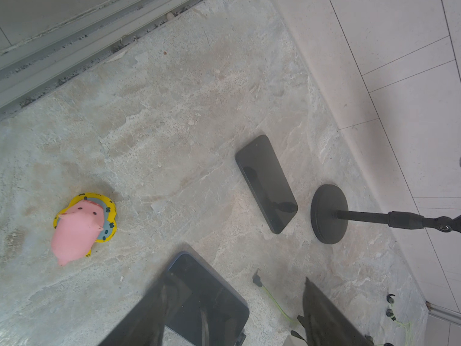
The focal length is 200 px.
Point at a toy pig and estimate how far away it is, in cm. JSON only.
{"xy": [78, 229], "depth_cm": 16.4}
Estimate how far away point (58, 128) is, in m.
0.193
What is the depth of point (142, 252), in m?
0.223
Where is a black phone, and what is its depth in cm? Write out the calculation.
Pixel: (257, 161)
Edges: (249, 143), (288, 222)
Apparent span = √((288 - 249)² + (222 - 143)²) = 88 px
Actual span ≈ 14.1 cm
Depth = focal length × actual span / apparent span = 200 × 14.1 / 88 = 32.0 cm
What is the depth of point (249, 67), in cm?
32.6
